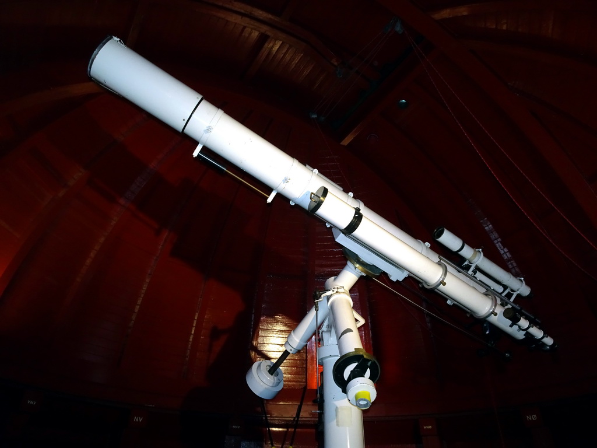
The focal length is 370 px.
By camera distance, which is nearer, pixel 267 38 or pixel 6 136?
pixel 6 136

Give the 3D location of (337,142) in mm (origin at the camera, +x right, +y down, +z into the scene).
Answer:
(833, -1734, 7855)

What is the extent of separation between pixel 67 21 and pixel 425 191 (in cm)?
681

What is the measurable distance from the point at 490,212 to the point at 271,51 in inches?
203

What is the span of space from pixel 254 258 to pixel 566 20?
6.60 metres

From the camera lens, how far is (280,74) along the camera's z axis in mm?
7199

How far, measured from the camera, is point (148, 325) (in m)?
6.73

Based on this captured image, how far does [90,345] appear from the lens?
19.9 ft

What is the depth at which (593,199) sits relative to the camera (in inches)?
226

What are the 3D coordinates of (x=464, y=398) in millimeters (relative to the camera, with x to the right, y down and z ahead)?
(2884, 3025, 6430)

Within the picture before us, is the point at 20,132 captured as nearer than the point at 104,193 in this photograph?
Yes

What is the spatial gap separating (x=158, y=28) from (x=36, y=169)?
2.88 meters

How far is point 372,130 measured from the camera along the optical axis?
25.4ft

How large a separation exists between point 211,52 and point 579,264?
7339 millimetres

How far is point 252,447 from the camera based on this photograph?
21.1 ft

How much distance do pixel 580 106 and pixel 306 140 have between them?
4.90 metres

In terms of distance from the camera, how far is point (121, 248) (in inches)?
267

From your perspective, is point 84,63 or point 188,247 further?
point 188,247

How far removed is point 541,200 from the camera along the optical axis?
658cm

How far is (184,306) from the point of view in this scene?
7219 mm

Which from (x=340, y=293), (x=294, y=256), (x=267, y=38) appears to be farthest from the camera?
(x=294, y=256)

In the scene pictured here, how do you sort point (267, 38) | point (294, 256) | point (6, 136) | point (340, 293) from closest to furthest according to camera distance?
point (340, 293)
point (6, 136)
point (267, 38)
point (294, 256)

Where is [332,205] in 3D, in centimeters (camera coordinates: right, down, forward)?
(38, -21, 416)
